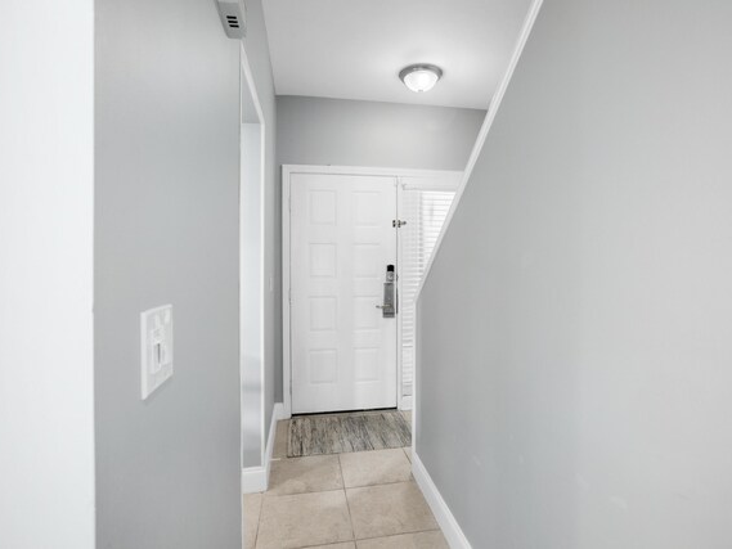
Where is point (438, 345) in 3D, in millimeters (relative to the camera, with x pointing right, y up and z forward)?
(344, -336, 2039)

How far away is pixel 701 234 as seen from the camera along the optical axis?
0.67 metres

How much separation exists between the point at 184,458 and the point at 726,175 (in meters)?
1.10

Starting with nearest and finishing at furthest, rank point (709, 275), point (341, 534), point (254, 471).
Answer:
point (709, 275)
point (341, 534)
point (254, 471)

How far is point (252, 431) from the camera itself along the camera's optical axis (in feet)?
7.74

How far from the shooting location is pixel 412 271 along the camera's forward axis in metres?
3.66

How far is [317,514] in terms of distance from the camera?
2.13 metres

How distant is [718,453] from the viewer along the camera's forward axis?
645 millimetres

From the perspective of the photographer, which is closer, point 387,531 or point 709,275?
point 709,275

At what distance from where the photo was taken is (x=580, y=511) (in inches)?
39.0

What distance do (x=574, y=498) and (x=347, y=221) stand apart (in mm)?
2783

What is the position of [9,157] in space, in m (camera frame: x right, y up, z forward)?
(-0.38, 0.12, 0.47)

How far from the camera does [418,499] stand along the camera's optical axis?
87.6 inches

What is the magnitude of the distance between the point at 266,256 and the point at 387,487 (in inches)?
59.6

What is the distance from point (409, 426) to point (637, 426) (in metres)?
2.59

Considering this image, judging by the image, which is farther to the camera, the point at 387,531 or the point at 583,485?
the point at 387,531

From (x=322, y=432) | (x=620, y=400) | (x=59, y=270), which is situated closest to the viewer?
(x=59, y=270)

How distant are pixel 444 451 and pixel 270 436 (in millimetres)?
1281

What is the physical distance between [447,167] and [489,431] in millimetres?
2693

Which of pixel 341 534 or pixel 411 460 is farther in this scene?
pixel 411 460

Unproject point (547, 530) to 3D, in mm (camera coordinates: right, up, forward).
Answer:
(482, -679, 1128)

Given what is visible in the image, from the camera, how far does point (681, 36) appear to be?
71 centimetres

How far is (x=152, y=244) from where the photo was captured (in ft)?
2.35
